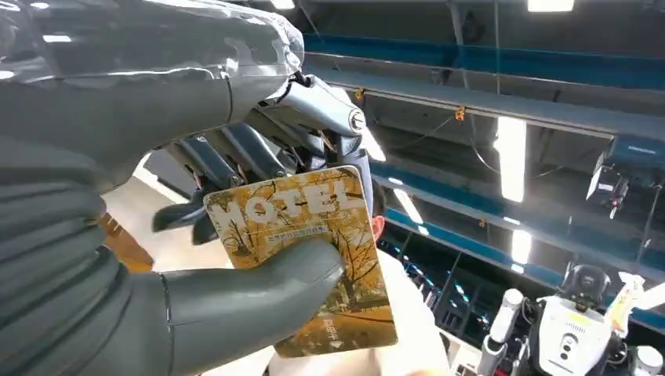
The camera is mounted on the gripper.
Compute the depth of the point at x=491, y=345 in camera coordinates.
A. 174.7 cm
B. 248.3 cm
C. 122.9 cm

A.

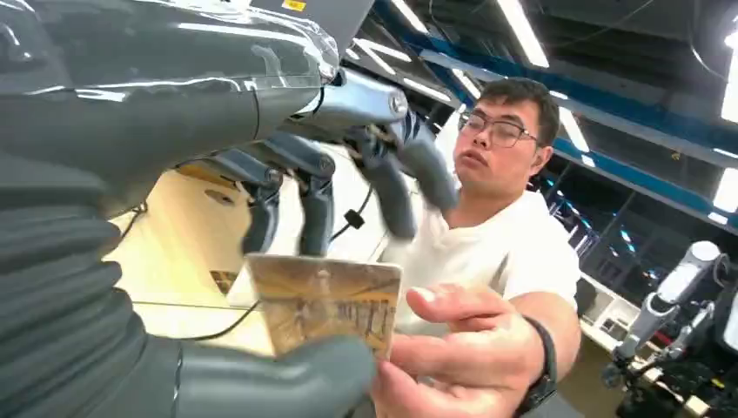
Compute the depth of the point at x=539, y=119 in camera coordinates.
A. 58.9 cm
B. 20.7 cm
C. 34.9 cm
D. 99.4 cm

A.

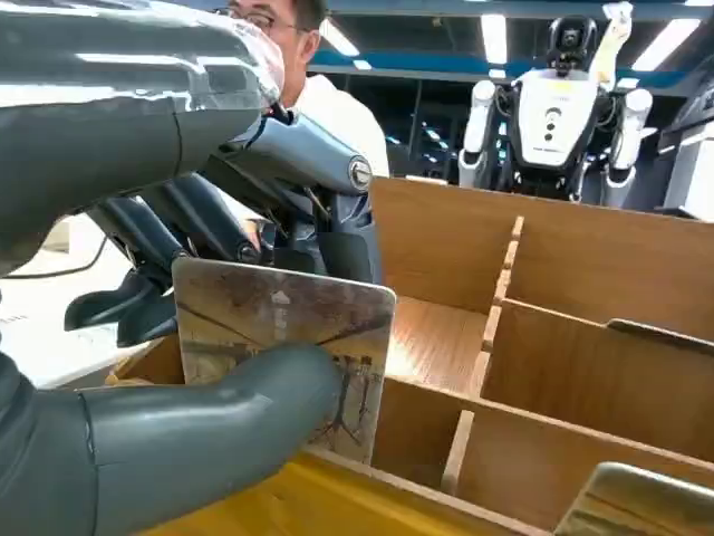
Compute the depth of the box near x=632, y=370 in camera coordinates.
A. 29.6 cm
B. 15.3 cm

B.

